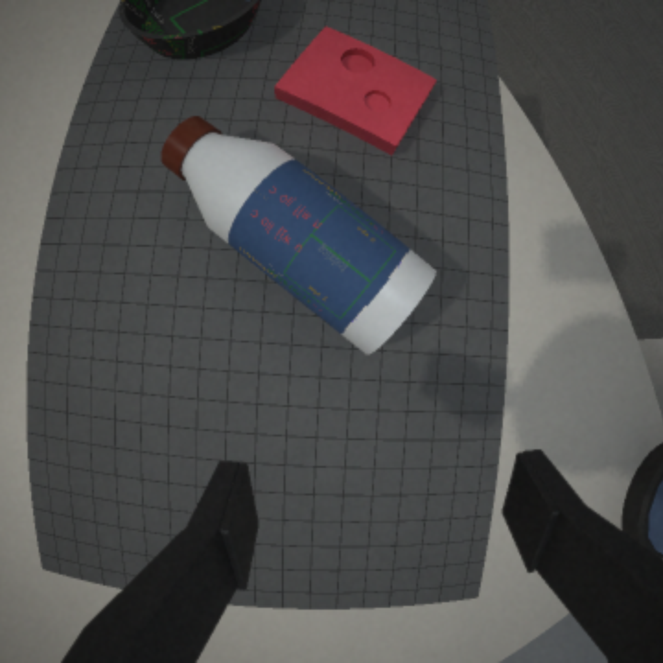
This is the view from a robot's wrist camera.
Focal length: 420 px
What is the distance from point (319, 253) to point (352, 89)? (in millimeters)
About 113 mm.
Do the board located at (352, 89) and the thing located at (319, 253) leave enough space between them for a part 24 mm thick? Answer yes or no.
Yes.
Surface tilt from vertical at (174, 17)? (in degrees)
About 90 deg.
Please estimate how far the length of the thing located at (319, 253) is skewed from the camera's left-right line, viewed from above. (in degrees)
About 38 deg.
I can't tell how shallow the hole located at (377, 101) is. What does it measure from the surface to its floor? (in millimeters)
About 4 mm.
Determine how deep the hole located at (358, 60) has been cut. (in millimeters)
About 7 mm.
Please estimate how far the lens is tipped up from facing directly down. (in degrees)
About 6 deg.
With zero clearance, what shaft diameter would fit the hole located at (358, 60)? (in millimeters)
About 20 mm.
